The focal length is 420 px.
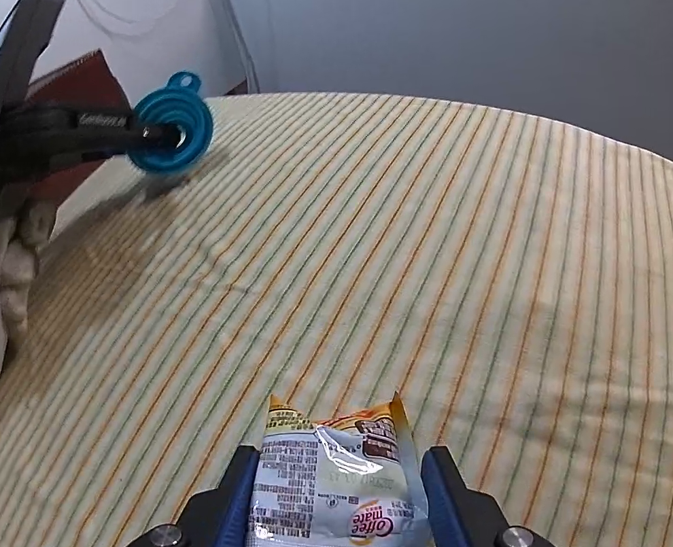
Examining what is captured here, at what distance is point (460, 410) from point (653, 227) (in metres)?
0.159

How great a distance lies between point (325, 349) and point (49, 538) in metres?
0.147

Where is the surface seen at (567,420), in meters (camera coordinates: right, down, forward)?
(0.080, 0.048, 0.123)

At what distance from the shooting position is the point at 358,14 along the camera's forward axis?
0.591 metres

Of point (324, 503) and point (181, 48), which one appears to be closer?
point (324, 503)

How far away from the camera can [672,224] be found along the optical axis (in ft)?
0.595

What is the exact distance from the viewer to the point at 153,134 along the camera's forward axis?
246 millimetres

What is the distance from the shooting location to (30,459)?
5.78 inches

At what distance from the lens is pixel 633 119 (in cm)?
49.5

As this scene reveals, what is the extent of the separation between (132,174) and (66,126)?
150mm

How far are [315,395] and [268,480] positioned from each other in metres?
0.050

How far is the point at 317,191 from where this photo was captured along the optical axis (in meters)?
0.233

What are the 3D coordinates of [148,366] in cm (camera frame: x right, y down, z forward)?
(-8.4, 3.9, 17.1)

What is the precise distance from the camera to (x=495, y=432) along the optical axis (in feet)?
0.410

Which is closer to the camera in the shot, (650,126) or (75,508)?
(75,508)

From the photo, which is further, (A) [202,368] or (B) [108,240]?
(B) [108,240]

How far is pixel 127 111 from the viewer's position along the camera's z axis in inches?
7.58

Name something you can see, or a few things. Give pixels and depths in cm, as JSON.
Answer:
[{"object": "crinkled Coffee-mate sachet", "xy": [339, 492], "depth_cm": 9.9}]
